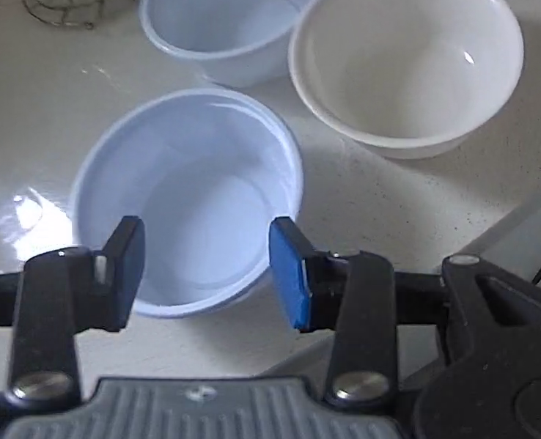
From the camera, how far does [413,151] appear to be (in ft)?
0.803

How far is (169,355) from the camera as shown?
270 millimetres

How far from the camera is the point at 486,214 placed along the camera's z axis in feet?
0.848

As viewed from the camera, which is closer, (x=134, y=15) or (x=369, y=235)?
(x=369, y=235)

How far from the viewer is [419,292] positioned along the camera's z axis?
9.5 centimetres

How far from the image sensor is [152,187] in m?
0.295

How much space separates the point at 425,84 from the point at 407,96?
12 mm

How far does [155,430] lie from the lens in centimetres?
5.4

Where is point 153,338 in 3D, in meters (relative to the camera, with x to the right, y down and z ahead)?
(-0.059, 0.064, 0.276)

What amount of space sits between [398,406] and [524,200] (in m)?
0.225

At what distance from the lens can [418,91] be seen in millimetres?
288

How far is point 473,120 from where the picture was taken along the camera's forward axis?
0.231 metres

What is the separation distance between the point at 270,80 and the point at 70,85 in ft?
0.493

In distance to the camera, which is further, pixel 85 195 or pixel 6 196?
pixel 6 196

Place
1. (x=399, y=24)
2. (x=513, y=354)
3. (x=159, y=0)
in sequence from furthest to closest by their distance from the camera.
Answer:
(x=159, y=0) → (x=399, y=24) → (x=513, y=354)

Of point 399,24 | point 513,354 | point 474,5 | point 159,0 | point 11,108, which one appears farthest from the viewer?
point 11,108

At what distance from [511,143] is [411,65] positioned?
73 millimetres

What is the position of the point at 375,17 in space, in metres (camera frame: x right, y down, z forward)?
(0.061, -0.111, 0.286)

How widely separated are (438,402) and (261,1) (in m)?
0.333

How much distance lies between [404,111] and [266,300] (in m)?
0.123

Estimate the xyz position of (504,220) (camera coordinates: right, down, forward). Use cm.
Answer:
(11.8, 0.5, 25.6)

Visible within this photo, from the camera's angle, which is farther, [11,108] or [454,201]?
[11,108]

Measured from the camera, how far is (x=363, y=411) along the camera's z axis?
6.1cm
